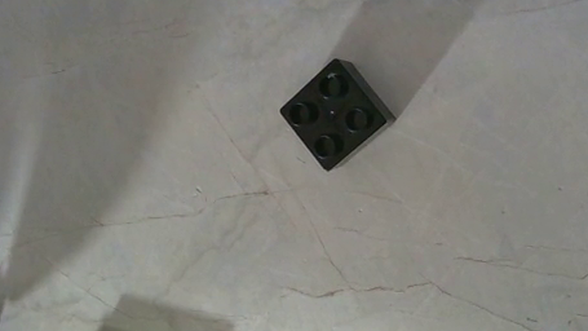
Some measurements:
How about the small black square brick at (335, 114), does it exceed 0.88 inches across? yep
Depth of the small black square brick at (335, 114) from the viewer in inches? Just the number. 7.7
